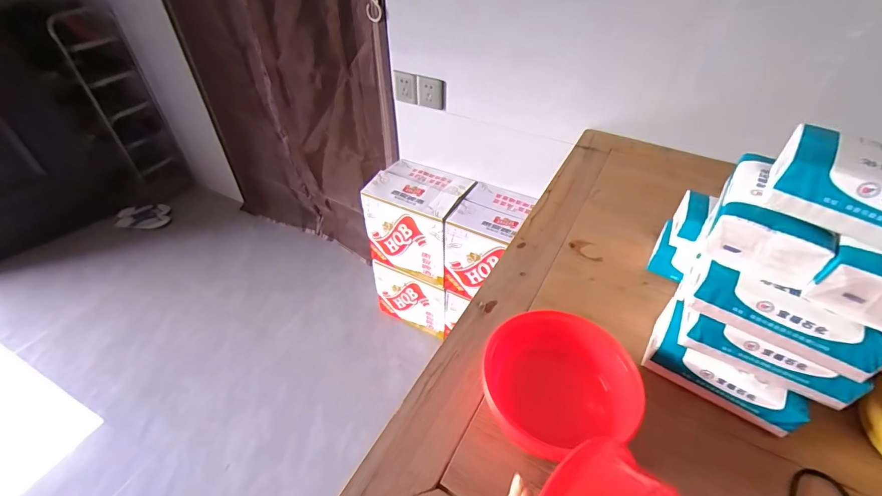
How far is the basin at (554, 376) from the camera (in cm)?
45.5
